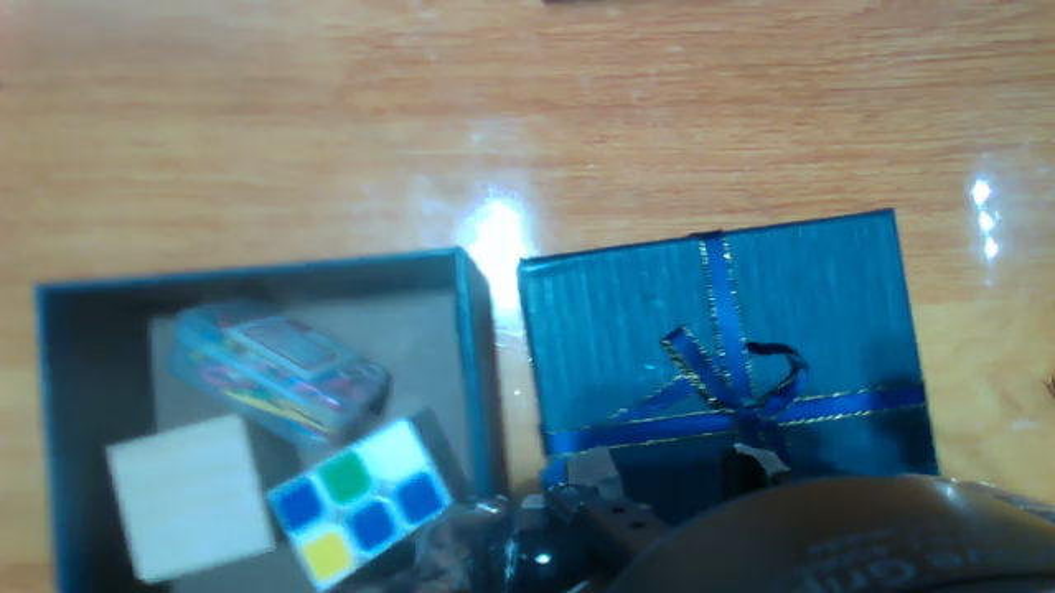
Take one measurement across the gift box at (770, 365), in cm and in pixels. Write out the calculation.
Real size ≈ 14.7 cm
Endpoints: (539, 399), (915, 345)
Apparent size = sqrt((915 - 539)^2 + (399 - 345)^2) = 380 px
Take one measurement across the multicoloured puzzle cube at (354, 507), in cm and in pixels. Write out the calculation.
Real size ≈ 5.6 cm
Endpoints: (291, 544), (433, 463)
Apparent size = sqrt((433 - 291)^2 + (544 - 463)^2) = 163 px
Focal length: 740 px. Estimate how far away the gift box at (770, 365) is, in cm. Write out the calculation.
Depth = focal length * real size / apparent size = 740 * 14.7 / 380 = 28.6 cm
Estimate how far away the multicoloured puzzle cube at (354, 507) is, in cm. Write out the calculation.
Depth = focal length * real size / apparent size = 740 * 5.6 / 163 = 25.4 cm
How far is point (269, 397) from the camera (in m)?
0.27
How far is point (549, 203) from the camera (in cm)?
32.6
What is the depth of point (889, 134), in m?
0.33
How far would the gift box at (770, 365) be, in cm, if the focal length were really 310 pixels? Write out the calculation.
Depth = focal length * real size / apparent size = 310 * 14.7 / 380 = 12.0 cm
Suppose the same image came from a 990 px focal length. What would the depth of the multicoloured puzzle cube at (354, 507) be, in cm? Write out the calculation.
Depth = focal length * real size / apparent size = 990 * 5.6 / 163 = 34.0 cm
